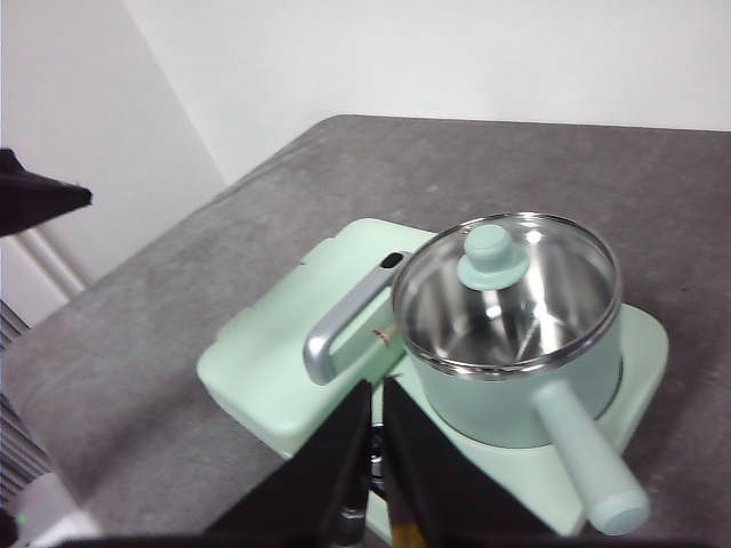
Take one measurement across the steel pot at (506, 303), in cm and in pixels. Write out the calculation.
Physical size ~ 17.2 cm
Opposite edges: (472, 437), (583, 227)
Size in pixels = sqrt((583 - 472)**2 + (437 - 227)**2) = 238 px
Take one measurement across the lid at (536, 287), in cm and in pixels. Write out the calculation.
Physical size ~ 15.3 cm
Opposite edges: (396, 321), (616, 269)
Size in pixels = sqrt((616 - 396)**2 + (321 - 269)**2) = 226 px
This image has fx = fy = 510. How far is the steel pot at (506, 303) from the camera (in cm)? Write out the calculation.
Distance from the camera = focal length * physical size / size in pixels = 510 * 17.2 / 238 = 36.9 cm
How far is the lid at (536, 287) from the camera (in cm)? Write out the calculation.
Distance from the camera = focal length * physical size / size in pixels = 510 * 15.3 / 226 = 34.5 cm
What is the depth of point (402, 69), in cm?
94.6
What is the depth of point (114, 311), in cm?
77.8
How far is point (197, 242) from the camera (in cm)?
87.0
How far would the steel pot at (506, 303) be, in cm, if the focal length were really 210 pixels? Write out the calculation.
Distance from the camera = focal length * physical size / size in pixels = 210 * 17.2 / 238 = 15.2 cm
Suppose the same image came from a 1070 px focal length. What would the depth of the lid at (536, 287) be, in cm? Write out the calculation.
Distance from the camera = focal length * physical size / size in pixels = 1070 * 15.3 / 226 = 72.4 cm
